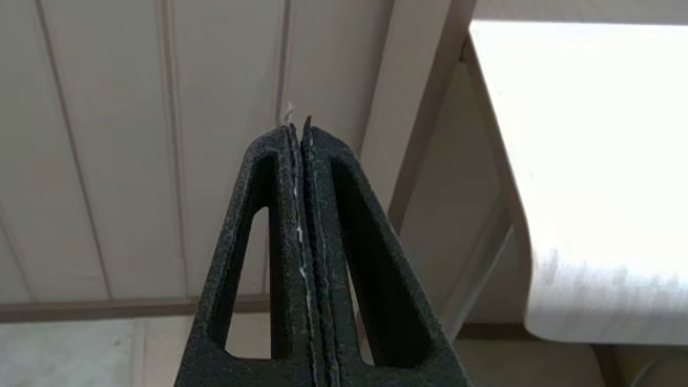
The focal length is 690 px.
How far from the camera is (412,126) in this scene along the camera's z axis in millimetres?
622

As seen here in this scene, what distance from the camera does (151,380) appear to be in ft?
3.536

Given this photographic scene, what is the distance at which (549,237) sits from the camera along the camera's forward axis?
0.406m

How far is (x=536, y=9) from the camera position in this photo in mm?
536

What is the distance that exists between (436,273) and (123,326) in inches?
20.65

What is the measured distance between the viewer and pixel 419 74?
589 mm

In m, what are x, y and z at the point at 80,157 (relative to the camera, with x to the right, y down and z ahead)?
(-0.314, -0.043, 0.777)

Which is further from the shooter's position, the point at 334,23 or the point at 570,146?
the point at 334,23

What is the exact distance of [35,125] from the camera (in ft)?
2.376

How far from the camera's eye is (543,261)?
0.403 m

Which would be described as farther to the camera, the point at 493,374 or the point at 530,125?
the point at 493,374

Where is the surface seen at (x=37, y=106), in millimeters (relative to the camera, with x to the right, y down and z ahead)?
(-333, -94, 701)

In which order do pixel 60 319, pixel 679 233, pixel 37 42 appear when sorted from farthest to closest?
1. pixel 60 319
2. pixel 37 42
3. pixel 679 233

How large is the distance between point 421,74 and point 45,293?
2.393 ft

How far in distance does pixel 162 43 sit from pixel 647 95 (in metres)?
0.427

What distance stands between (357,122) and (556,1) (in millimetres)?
293

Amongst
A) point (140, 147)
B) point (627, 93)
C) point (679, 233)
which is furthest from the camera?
point (140, 147)

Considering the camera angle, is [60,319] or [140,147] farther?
[60,319]

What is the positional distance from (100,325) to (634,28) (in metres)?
0.918

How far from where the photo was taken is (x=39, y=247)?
91.4 cm

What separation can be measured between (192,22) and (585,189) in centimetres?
39.7

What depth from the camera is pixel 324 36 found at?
26.95 inches

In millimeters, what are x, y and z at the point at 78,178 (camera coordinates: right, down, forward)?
(-327, -18, 804)
